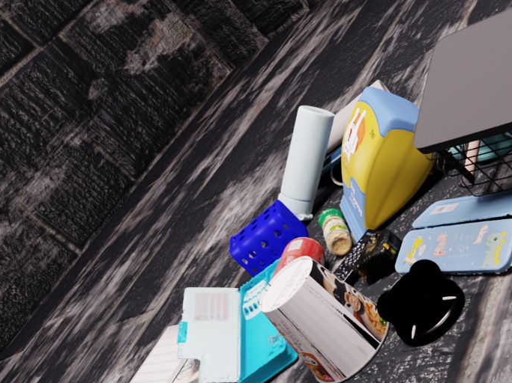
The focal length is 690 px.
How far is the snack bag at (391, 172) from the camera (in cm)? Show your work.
Edge pixels: (364, 88), (362, 236)
Physical size across the line of sight ≈ 22.6 cm
Apparent size = √((364 − 362)² + (236 − 88)²) = 148 px
Distance from the camera = focal length × physical size / apparent size = 690 × 22.6 / 148 = 105.4 cm
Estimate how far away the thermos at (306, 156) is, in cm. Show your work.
Edge pixels: (318, 107), (294, 214)
Physical size across the line of sight ≈ 19.9 cm
Apparent size = √((318 − 294)² + (214 − 107)²) = 110 px
Distance from the camera = focal length × physical size / apparent size = 690 × 19.9 / 110 = 124.8 cm
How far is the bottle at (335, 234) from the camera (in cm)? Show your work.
Edge pixels: (327, 208), (343, 255)
Physical size across the line of sight ≈ 7.9 cm
Apparent size = √((343 − 327)² + (255 − 208)²) = 50 px
Distance from the camera = focal length × physical size / apparent size = 690 × 7.9 / 50 = 109.0 cm
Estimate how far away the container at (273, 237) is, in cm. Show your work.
Edge pixels: (237, 263), (295, 215)
Physical size across the line of sight ≈ 13.2 cm
Apparent size = √((295 − 237)² + (263 − 215)²) = 75 px
Distance from the camera = focal length × physical size / apparent size = 690 × 13.2 / 75 = 121.4 cm
